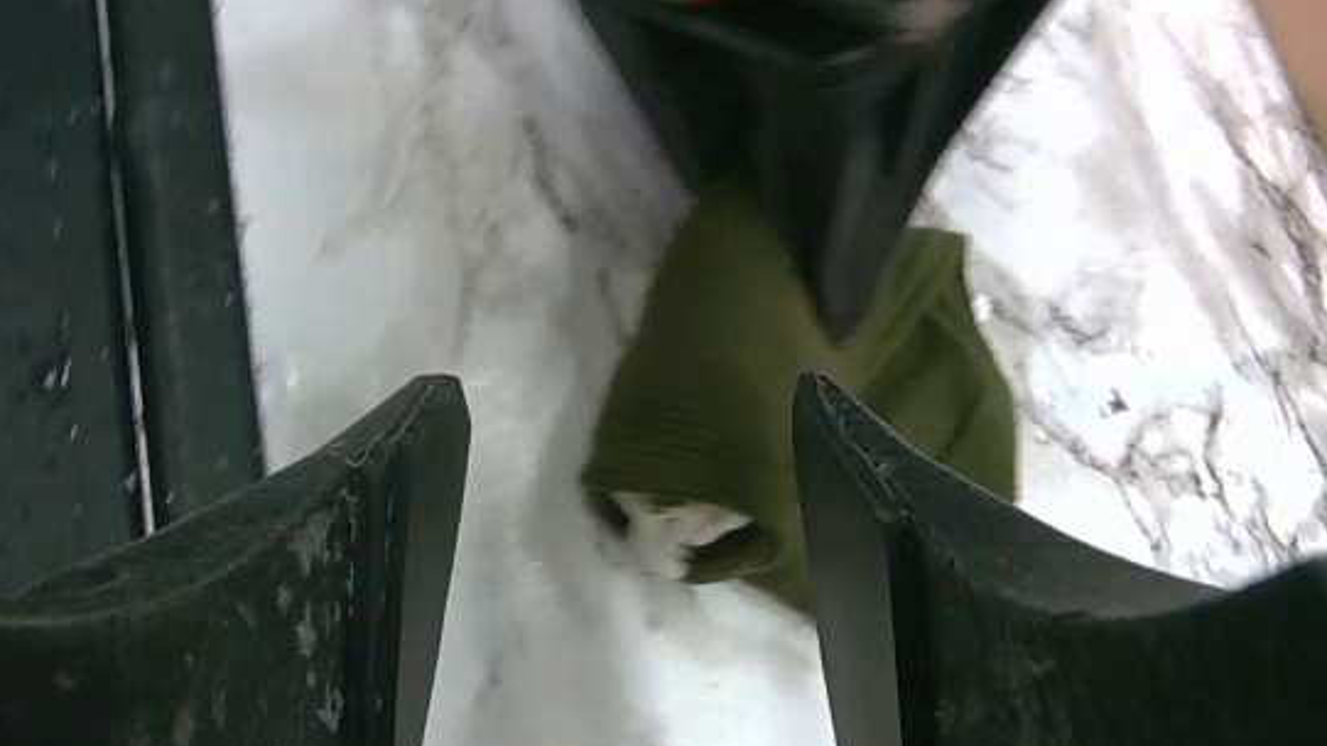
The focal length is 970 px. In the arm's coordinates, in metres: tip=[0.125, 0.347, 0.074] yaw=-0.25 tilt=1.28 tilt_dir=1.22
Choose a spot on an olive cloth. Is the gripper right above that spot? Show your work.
Olive cloth: at (690, 474)
Spot straight below the gripper: (547, 474)
Gap right in the picture ≈ 0.017 m
Gap up in the picture ≈ -0.006 m
Picture right, in the arm's axes = (cos(yaw), sin(yaw)) = (cos(-0.25), sin(-0.25)) = (0.969, -0.247)
Picture up, in the arm's axes = (-sin(yaw), cos(yaw)) = (0.247, 0.969)
Move = gap right · picture right + gap up · picture up = 0.017 · (0.969, -0.247) + (-0.006) · (0.247, 0.969) = (0.015, -0.010) m
Target = tip + move = (0.125, 0.347) + (0.015, -0.010) = (0.140, 0.337) m
Distance to move = √(0.015² + (-0.010)²) = 0.018 m
Lined up (within 0.02 m)? 0.018 < 0.02, so yes
